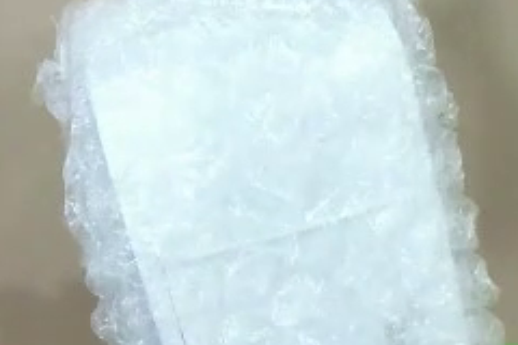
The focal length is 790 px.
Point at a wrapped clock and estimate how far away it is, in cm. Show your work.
Pixel: (264, 285)
Edge pixels: (98, 301), (486, 272)
Apparent size = sqrt((486 - 98)**2 + (301 - 272)**2) = 389 px
True size ~ 6.1 cm
Depth = focal length * true size / apparent size = 790 * 6.1 / 389 = 12.4 cm
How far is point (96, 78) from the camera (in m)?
0.112
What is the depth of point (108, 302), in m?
0.116
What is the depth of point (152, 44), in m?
0.111
